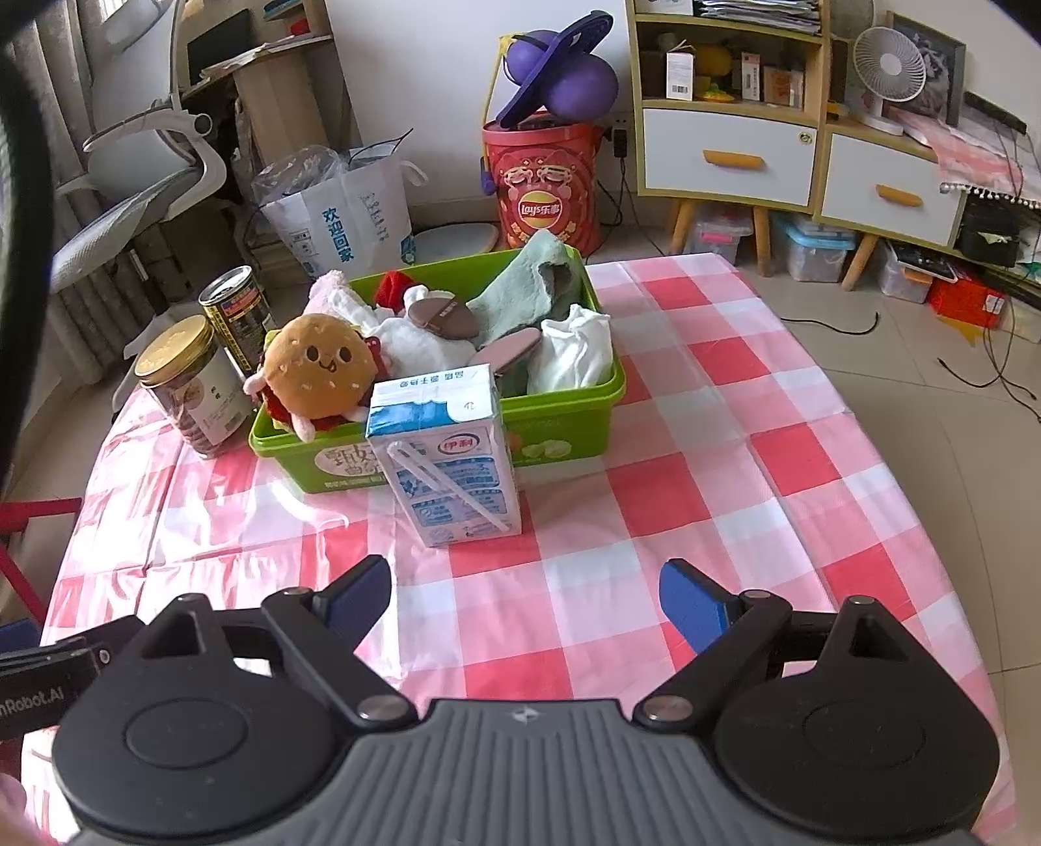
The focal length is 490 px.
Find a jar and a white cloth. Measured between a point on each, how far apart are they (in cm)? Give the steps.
Jar: pixel (182, 368), depth ≈ 32.0 cm
White cloth: pixel (572, 353), depth ≈ 27.6 cm
Difference in the image plane ≈ 30.6 cm
Depth difference = 32.0 - 27.6 = 4.4 cm
Total distance = √(difference in the image plane² + depth difference²) = √(30.6² + 4.4²) = 30.9 cm
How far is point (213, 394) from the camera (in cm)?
35.2
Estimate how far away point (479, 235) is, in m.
1.24
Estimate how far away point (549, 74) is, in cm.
74.9
